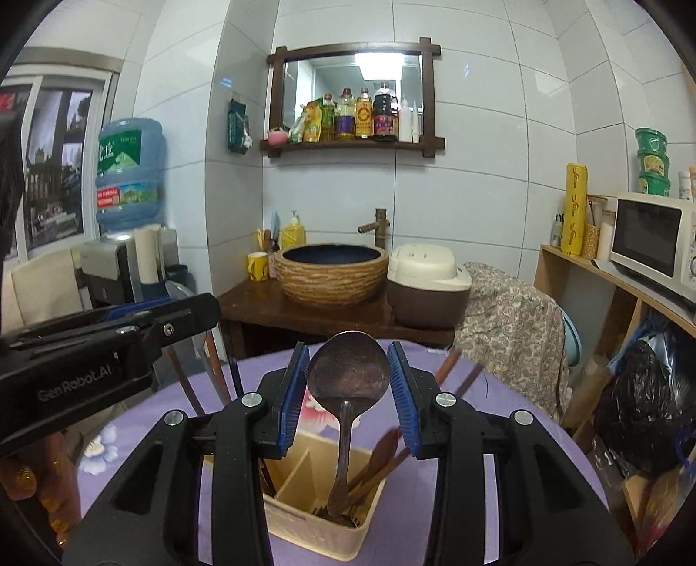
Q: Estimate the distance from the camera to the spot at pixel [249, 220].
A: 1057mm
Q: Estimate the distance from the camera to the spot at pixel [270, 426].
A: 68mm
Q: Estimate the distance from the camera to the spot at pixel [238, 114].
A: 798mm
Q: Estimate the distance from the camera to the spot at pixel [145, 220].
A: 709mm
